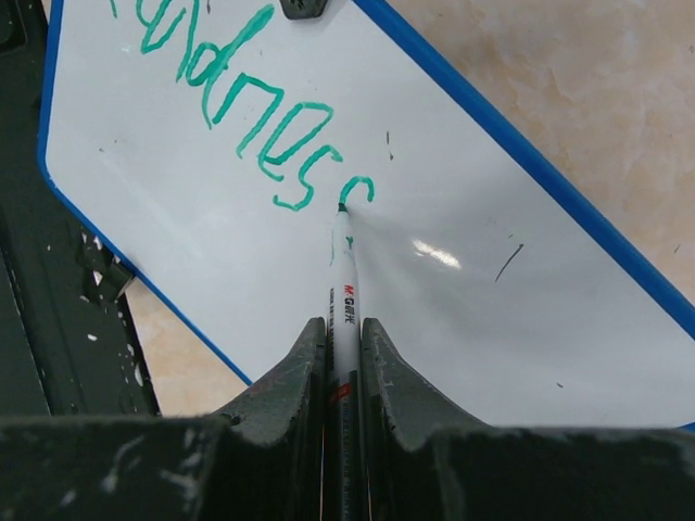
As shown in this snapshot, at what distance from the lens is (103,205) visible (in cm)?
26.9

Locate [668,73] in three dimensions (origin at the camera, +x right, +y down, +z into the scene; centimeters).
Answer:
(20.7, -12.1, 29.5)

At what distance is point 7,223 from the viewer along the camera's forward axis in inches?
12.12

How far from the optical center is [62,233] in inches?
12.22

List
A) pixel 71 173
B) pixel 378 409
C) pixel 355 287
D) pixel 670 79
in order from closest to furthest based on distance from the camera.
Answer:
pixel 378 409, pixel 355 287, pixel 71 173, pixel 670 79

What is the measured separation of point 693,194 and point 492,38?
0.167 meters

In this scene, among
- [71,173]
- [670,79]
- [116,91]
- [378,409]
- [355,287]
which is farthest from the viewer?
[670,79]

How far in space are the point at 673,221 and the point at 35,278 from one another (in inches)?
16.60

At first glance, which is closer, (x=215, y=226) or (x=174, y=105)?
(x=174, y=105)

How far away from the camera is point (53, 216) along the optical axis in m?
0.310

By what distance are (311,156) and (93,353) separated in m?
0.227

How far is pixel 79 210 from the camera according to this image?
28.1 centimetres

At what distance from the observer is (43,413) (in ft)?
1.024

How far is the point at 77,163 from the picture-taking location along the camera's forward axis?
26.0 centimetres

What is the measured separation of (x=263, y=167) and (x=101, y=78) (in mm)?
96

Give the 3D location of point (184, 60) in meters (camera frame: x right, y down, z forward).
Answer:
(-0.066, -0.081, 0.192)

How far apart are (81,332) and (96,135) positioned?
14.0 centimetres

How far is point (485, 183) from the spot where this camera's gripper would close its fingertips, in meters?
0.064

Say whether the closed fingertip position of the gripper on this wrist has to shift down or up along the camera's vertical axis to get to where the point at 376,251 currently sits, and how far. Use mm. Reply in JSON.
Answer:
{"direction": "up", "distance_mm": 25}

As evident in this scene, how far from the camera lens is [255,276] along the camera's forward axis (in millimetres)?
232

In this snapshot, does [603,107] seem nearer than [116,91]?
No

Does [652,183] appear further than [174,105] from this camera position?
Yes

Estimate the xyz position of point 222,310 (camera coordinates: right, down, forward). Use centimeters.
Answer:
(-6.9, 2.8, 26.1)

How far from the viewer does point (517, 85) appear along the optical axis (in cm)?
29.8

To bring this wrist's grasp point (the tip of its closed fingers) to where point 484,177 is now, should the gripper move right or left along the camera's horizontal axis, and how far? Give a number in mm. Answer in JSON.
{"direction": "right", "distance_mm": 44}

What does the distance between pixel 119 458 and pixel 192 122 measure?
0.638ft

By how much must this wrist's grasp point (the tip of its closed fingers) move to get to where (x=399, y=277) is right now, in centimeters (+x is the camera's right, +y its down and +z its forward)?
(2.1, -1.5, 3.9)
